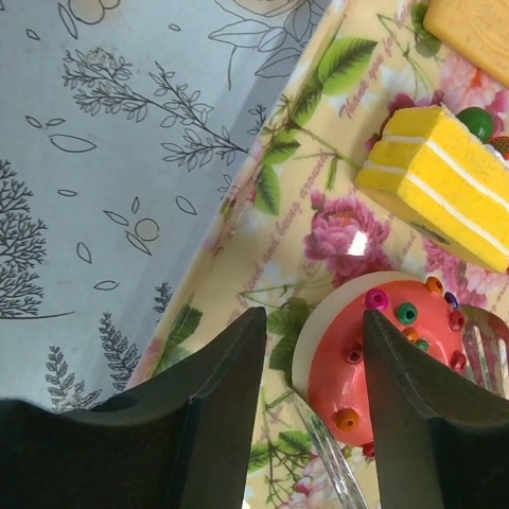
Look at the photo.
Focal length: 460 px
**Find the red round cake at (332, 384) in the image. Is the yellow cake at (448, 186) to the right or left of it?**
right

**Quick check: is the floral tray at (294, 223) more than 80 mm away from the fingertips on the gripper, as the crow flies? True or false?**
false

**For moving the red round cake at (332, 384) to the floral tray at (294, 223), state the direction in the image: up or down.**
up

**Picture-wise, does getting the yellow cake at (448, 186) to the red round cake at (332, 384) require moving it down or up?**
down

